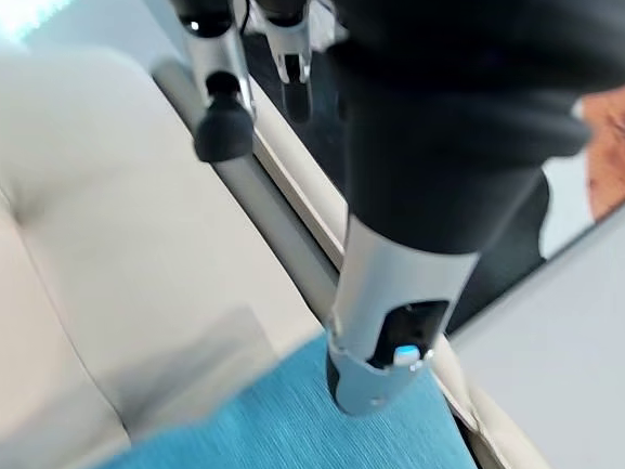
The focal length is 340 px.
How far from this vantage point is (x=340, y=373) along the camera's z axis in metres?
0.102

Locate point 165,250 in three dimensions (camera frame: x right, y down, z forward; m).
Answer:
(-0.173, 0.020, 0.411)

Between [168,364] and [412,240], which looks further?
[168,364]

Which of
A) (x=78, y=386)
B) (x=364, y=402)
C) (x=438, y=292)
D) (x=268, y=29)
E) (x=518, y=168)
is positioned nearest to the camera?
(x=518, y=168)

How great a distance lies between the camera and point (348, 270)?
8.6cm

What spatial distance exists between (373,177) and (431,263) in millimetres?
23

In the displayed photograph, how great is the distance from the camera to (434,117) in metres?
0.054

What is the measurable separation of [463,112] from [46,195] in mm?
495

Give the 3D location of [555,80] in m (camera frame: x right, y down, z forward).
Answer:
(0.035, -0.022, 0.048)

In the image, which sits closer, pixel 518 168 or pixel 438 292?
pixel 518 168

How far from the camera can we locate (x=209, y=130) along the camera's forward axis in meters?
0.133

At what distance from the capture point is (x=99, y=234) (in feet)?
1.339

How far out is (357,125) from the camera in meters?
0.062

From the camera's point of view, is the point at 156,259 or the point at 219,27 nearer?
the point at 219,27

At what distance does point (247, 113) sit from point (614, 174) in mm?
808

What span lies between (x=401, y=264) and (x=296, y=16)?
0.419 feet

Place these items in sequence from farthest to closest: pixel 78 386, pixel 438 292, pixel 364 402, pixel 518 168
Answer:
pixel 78 386 → pixel 364 402 → pixel 438 292 → pixel 518 168

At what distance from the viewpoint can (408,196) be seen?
64mm

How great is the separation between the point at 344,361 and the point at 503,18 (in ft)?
0.283

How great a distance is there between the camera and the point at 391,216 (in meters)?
0.068

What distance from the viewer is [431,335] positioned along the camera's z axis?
0.086m

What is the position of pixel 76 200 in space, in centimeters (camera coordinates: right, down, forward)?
(-28.0, -3.9, 42.2)

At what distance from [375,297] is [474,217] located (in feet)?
0.101
